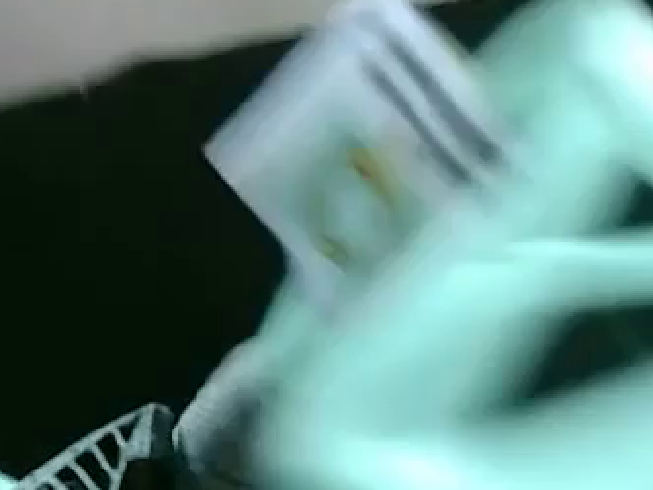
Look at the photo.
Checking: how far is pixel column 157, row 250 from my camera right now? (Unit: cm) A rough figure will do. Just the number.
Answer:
48
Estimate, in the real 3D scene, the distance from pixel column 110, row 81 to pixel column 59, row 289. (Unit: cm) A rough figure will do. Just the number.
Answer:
15
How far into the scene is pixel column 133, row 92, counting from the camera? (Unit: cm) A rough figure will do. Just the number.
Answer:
57
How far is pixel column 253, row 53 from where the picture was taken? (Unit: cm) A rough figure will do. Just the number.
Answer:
54
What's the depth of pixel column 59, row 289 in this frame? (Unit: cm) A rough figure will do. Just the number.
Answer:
49
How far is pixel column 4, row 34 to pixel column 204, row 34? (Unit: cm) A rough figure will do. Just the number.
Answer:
12
